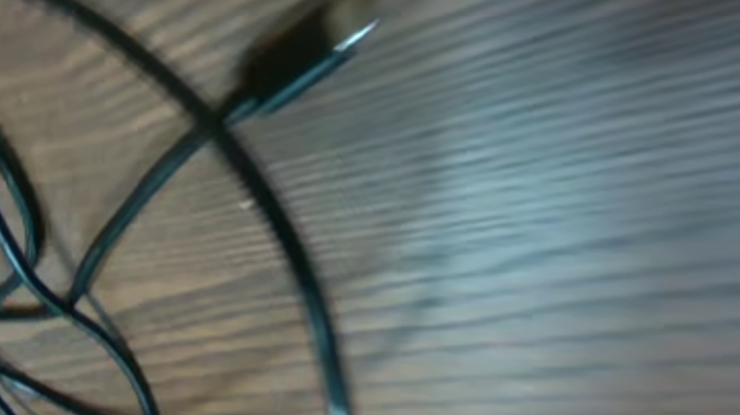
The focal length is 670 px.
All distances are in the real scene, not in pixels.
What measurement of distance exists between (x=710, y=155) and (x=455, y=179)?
0.047 meters

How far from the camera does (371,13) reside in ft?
0.431

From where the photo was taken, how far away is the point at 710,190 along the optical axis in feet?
0.456

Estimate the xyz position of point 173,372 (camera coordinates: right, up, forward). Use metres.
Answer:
(-0.070, -0.059, 0.227)

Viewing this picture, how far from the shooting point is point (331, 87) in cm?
14.3

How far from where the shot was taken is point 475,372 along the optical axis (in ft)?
0.613

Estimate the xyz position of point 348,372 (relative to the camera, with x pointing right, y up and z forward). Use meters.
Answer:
(-0.007, -0.050, 0.201)

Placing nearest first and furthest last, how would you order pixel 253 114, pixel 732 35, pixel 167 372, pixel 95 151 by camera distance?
1. pixel 732 35
2. pixel 253 114
3. pixel 95 151
4. pixel 167 372

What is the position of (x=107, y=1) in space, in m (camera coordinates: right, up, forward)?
(-0.057, 0.045, 0.142)

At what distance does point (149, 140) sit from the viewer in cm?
16.3

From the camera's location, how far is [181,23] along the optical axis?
0.463ft

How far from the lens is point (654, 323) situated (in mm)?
162

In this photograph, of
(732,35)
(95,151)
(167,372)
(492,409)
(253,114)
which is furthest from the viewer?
(167,372)

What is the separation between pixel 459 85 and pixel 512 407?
10.0 cm

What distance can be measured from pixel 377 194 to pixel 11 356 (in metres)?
0.186

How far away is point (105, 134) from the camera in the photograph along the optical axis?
0.542 feet

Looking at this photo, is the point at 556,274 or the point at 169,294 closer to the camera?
the point at 556,274

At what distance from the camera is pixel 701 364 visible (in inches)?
6.55

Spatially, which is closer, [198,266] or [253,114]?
[253,114]

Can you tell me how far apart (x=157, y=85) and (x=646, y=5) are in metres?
0.100

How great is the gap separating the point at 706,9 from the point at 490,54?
0.112 feet

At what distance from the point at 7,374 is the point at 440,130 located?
22.0 centimetres

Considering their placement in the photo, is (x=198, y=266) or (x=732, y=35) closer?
(x=732, y=35)
